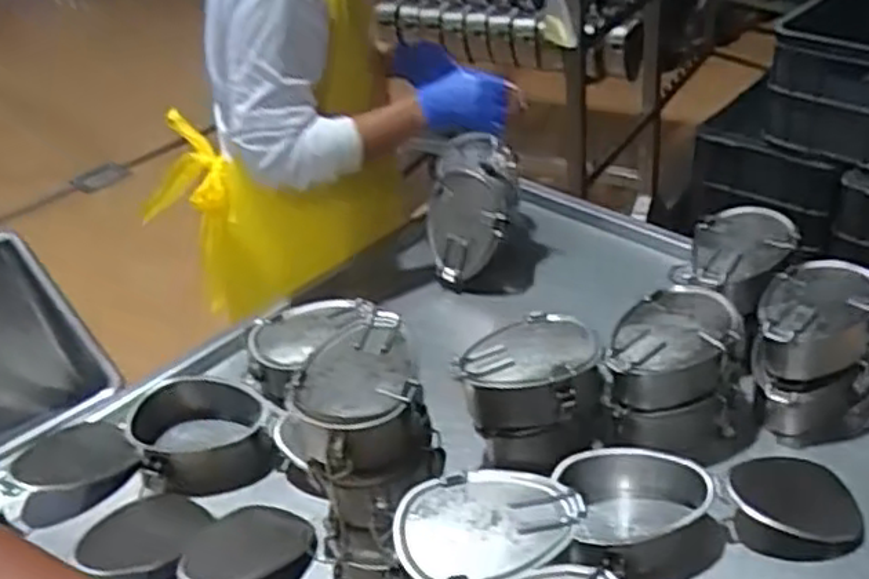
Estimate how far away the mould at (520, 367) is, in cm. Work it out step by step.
Edges: (456, 376), (602, 377)
Real size ≈ 16.5 cm
Size in pixels = √((602 - 456)² + (377 - 376)²) = 146 px
Focal length ≈ 850 px
Depth = focal length × real size / size in pixels = 850 × 16.5 / 146 = 96.1 cm
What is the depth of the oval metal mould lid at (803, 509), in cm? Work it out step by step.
Edges: (732, 520), (863, 520)
Real size ≈ 13.9 cm
Size in pixels = 863 - 732 = 131 px
Depth = focal length × real size / size in pixels = 850 × 13.9 / 131 = 90.2 cm
